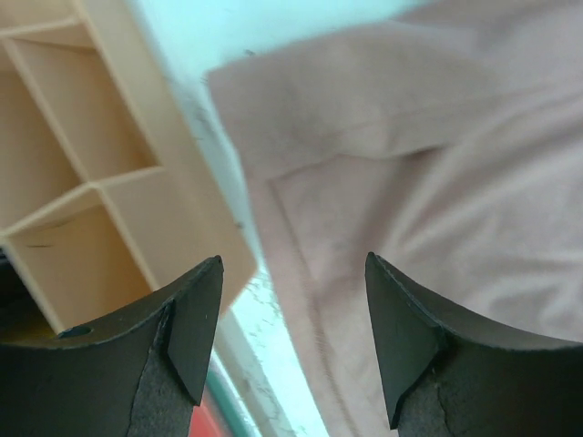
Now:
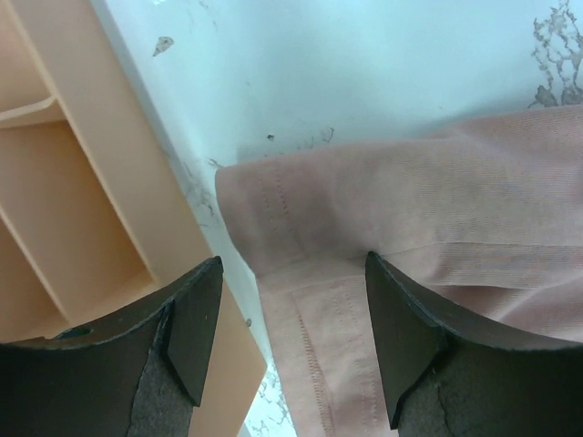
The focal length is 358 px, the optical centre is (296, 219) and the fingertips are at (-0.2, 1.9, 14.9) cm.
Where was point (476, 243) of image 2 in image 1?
[414, 111]
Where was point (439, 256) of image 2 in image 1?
[387, 130]
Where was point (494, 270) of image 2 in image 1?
[429, 132]
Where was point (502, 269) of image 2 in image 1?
[435, 129]
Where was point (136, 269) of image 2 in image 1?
[148, 161]
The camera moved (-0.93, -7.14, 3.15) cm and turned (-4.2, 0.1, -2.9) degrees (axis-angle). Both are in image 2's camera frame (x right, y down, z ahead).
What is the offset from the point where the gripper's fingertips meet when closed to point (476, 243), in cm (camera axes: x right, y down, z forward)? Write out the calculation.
Same point in image 1: (414, 111)
Lens distortion: small
Without the rotation = (414, 111) rotated by (4.2, -0.1, 2.9) degrees = (422, 88)
Disparity in y = 88 - 243 = -155 px
Pixels from centre = 88 - 219 = -131 px
Depth = (focal length · move down - pixels from centre · move ahead) / disparity = (358 · (-7.14) - (-131) · 3.15) / (-155) = (-2556.12 - (-412.65)) / (-155) = -2143.47 / (-155) = 13.8 cm
Right of the camera = (x - centre x) · depth / focal length = (476 - 296) · 13.8 / 358 = 6.9 cm
Down from the camera = (y - centre y) · depth / focal length = (243 - 219) · 13.8 / 358 = 0.9 cm
Offset = (right, down, depth) - fingertips = (6.9, 0.9, 13.8) - (-0.2, 1.9, 14.9) = (7.1, -1.0, -1.1) cm
Would closing now pinch that exact spot? no
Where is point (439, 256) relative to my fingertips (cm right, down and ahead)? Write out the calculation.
Same point in image 1: (387, 130)
Lens distortion: small
Without the rotation = (387, 130) rotated by (4.2, -0.1, 2.9) degrees = (393, 106)
Disparity in y = 106 - 256 = -150 px
Pixels from centre = 106 - 219 = -113 px
Depth = (focal length · move down - pixels from centre · move ahead) / disparity = (358 · (-7.14) - (-113) · 3.15) / (-150) = (-2556.12 - (-355.95)) / (-150) = -2200.17 / (-150) = 14.7 cm
Right of the camera = (x - centre x) · depth / focal length = (439 - 296) · 14.7 / 358 = 5.9 cm
Down from the camera = (y - centre y) · depth / focal length = (256 - 219) · 14.7 / 358 = 1.5 cm
Offset = (right, down, depth) - fingertips = (5.9, 1.5, 14.7) - (-0.2, 1.9, 14.9) = (6.1, -0.4, -0.2) cm
Would closing now pinch that exact spot? no
